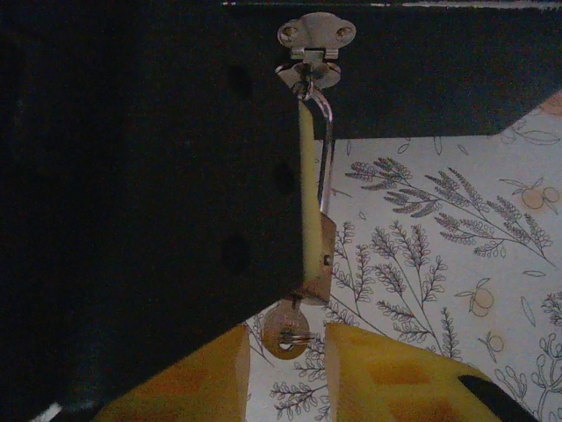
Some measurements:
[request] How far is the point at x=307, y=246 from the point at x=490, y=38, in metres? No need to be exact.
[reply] Estimated: 0.10 m.
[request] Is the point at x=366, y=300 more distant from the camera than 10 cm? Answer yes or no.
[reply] Yes.
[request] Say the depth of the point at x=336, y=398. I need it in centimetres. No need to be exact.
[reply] It's roughly 8 cm from the lens.
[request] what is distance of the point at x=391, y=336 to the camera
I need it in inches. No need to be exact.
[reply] 6 in or so.
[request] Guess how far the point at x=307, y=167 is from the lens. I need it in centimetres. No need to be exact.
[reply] About 6 cm from the camera.
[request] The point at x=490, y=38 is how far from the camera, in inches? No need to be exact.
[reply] It's roughly 4 in from the lens.
